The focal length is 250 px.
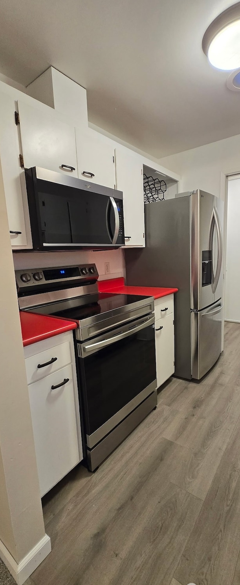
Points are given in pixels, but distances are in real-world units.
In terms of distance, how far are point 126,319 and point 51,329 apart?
0.52m

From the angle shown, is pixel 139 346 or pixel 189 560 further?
pixel 139 346

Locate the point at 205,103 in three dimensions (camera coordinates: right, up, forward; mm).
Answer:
(724, 1608, 2172)

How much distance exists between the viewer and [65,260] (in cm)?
195

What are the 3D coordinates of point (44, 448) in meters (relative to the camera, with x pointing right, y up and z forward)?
(-0.35, -0.73, 1.16)

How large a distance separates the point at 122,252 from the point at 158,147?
1.40 m

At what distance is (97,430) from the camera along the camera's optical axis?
4.52 ft

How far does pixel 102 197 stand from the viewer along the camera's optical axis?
1.74 meters

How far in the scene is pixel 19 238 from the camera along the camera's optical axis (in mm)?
1339

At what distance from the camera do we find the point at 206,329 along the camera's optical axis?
235cm

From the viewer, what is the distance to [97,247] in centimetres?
178

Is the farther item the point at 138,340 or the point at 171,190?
the point at 171,190

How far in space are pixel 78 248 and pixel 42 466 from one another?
1.20m

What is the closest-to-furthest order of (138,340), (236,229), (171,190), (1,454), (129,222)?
(1,454) → (138,340) → (129,222) → (171,190) → (236,229)

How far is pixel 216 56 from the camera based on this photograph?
157 centimetres

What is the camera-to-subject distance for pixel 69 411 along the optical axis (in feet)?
4.19

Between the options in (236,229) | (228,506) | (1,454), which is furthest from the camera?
(236,229)

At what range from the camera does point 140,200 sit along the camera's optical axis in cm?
228

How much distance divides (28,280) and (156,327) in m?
1.02

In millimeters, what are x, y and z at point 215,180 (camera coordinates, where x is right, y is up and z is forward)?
(1131, 1325, 3015)

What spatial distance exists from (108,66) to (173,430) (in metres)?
2.50

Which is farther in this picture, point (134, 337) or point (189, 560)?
point (134, 337)

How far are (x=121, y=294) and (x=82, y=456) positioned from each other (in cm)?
113
